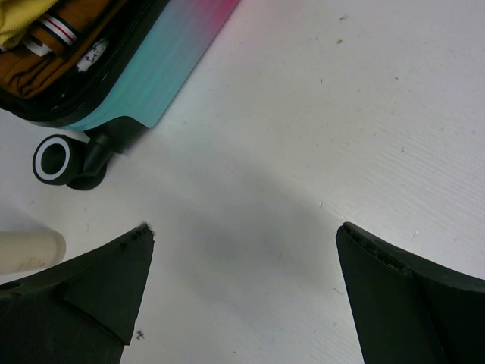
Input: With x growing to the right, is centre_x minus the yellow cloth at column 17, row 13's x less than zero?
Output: No
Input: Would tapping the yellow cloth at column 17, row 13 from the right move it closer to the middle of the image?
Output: No
